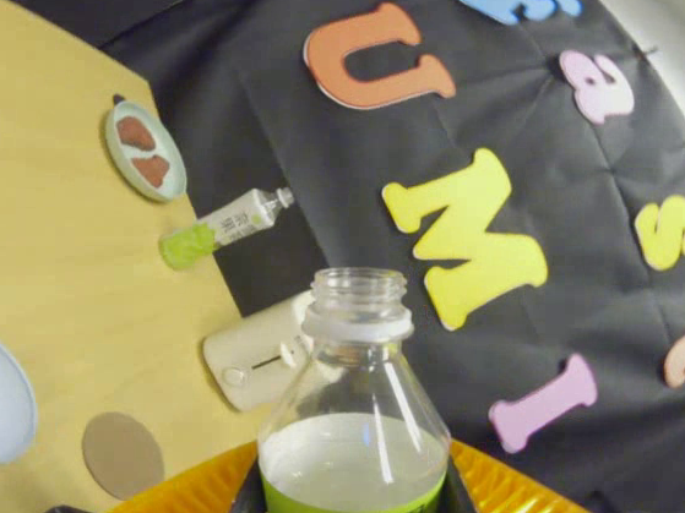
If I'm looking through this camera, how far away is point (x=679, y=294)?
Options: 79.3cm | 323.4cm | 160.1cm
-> 79.3cm
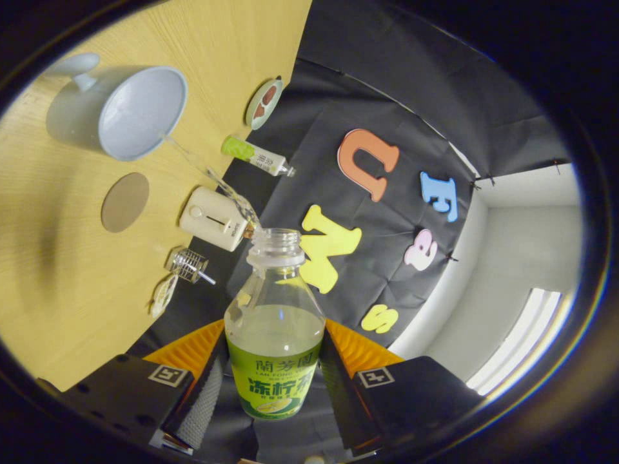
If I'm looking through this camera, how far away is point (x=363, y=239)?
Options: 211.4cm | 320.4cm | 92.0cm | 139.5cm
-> 92.0cm
